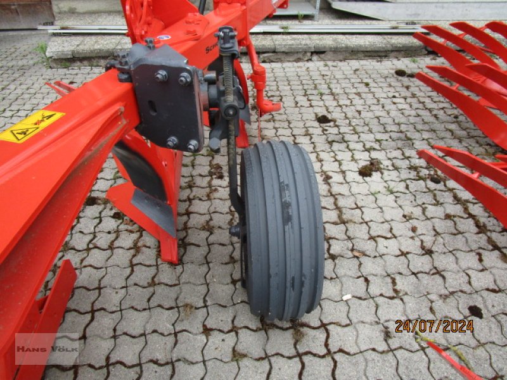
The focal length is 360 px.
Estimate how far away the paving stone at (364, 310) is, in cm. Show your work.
Edges: (348, 310), (376, 310)
Physical size ≈ 14.4 cm
Apparent size = 376 − 348 = 28 px
Depth = focal length × physical size / apparent size = 360 × 14.4 / 28 = 185.1 cm
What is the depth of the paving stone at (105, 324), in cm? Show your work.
Edges: (86, 335), (120, 312)
Physical size ≈ 20.6 cm
Apparent size = √((120 − 86)² + (335 − 312)²) = 41 px
Depth = focal length × physical size / apparent size = 360 × 20.6 / 41 = 180.9 cm
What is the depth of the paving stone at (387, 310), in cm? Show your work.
Edges: (375, 310), (404, 310)
Physical size ≈ 14.9 cm
Apparent size = 404 − 375 = 29 px
Depth = focal length × physical size / apparent size = 360 × 14.9 / 29 = 185.0 cm
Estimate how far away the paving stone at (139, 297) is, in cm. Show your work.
Edges: (121, 307), (153, 287)
Physical size ≈ 20.0 cm
Apparent size = √((153 − 121)² + (307 − 287)²) = 38 px
Depth = focal length × physical size / apparent size = 360 × 20.0 / 38 = 189.5 cm
